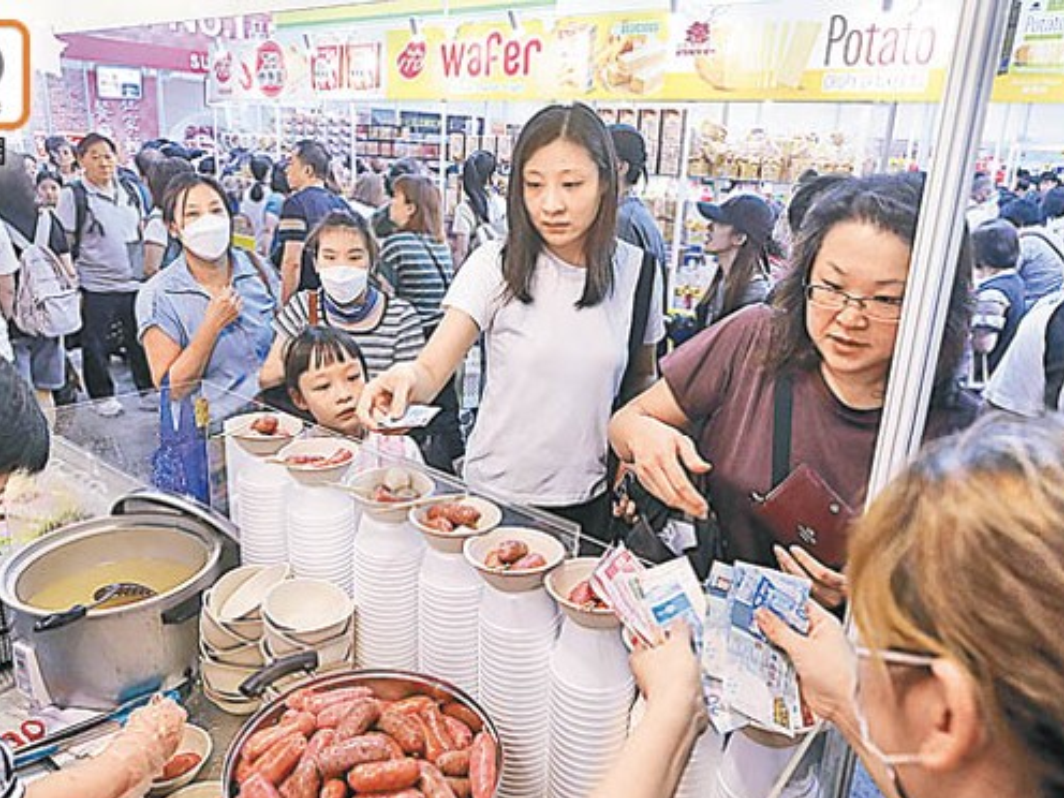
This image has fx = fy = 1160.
<question>How far off is the spot at pixel [1013, 329] from whoever took this picture?</question>
<answer>It's 1.77 m away.</answer>
<question>Give an estimate of the distance between the pot lid at [174, 509] and the metal soup pot at [114, 629].</question>
<answer>They're about 0.38 m apart.</answer>
<question>Is the woman wearing glasses at [794, 372] at less than 0.84 m from the camera? Yes or no?</question>
<answer>no</answer>
